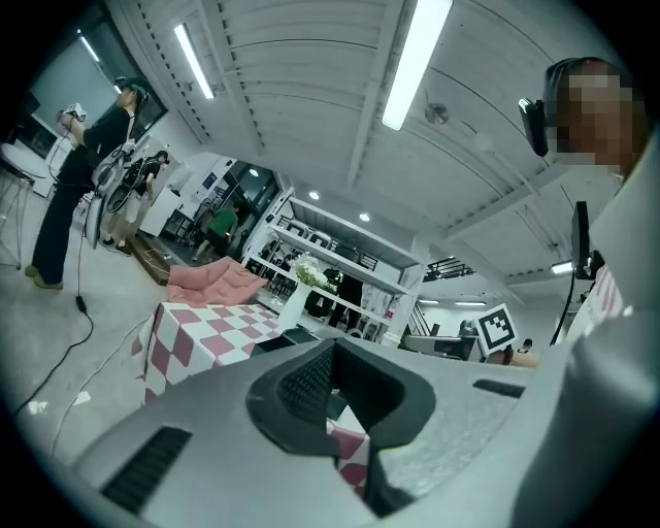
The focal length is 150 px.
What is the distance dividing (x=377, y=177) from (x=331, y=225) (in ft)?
3.655

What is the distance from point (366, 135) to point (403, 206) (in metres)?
1.442

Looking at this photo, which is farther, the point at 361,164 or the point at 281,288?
the point at 281,288

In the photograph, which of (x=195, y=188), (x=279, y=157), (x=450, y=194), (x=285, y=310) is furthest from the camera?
(x=195, y=188)

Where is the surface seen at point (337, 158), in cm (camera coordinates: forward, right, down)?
(220.7, 10.3, -166.0)

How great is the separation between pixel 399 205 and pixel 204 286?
9.859ft

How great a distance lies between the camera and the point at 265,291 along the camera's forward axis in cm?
201.1

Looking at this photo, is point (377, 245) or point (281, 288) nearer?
point (377, 245)

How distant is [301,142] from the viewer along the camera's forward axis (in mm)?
2151

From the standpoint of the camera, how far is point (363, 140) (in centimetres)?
153.1

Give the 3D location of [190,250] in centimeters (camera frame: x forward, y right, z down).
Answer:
(339.0, -383.4, -34.2)

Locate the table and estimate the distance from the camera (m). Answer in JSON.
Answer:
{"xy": [207, 336], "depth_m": 0.307}

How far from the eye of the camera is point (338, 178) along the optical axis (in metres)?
2.574

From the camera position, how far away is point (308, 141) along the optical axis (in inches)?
82.16

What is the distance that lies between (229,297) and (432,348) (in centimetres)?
161.5

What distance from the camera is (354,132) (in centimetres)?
165.7

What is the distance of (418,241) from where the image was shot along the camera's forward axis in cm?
248.3

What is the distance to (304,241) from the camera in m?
1.770
